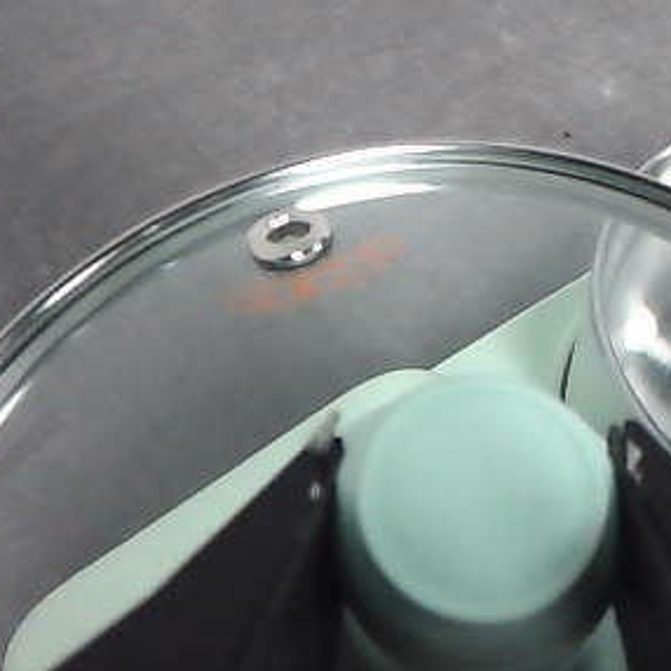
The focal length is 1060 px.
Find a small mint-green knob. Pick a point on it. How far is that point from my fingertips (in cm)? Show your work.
Where the fingertips would meet: at (486, 463), depth: about 12.3 cm
Small mint-green knob: at (472, 498), depth: about 10.7 cm
Forward = object depth - fingertip depth = 10.7 - 12.3 = -1.6 cm
Right of the fingertips: about -0.1 cm
Down from the fingertips: about 0.0 cm
Straight-line distance = sqrt(forward^2 + right^2 + down^2) = sqrt((-1.6)^2 + (-0.1)^2 + 0.0^2) = 1.6 cm
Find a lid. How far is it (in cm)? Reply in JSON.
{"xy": [289, 294], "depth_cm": 17.0}
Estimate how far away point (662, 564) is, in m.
0.092
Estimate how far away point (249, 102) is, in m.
0.541
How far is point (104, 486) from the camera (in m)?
0.154
